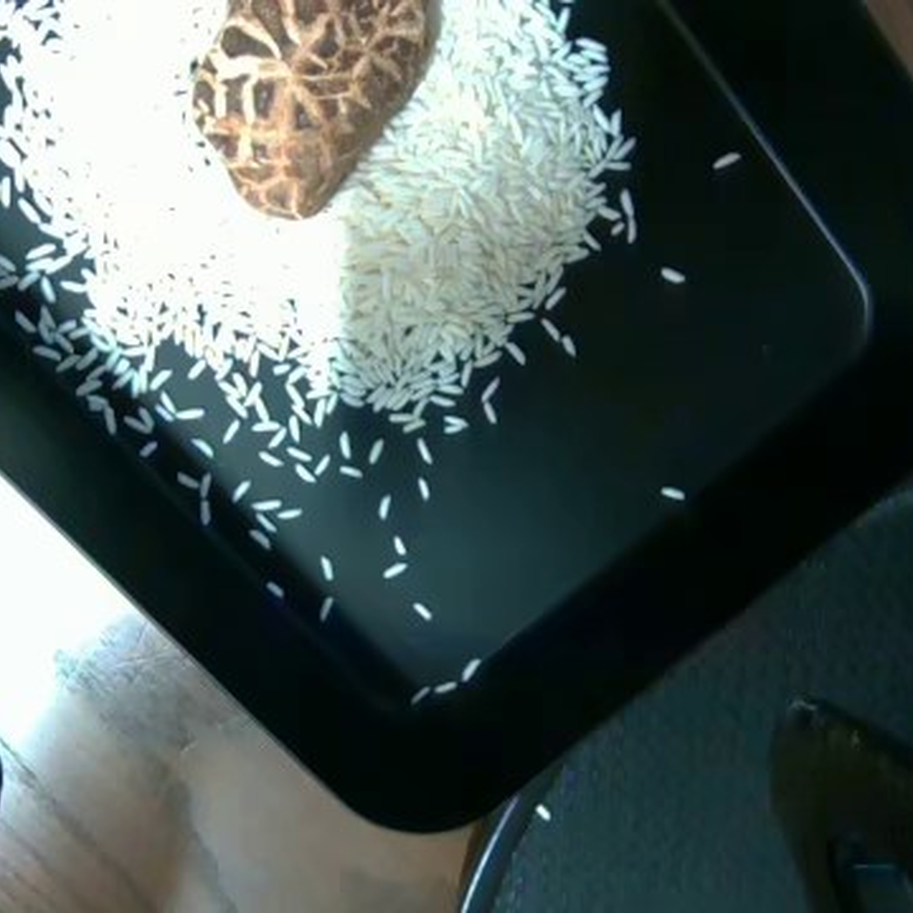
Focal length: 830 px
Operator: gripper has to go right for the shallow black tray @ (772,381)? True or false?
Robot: true
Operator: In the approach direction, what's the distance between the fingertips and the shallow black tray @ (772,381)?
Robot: 12.8 centimeters.
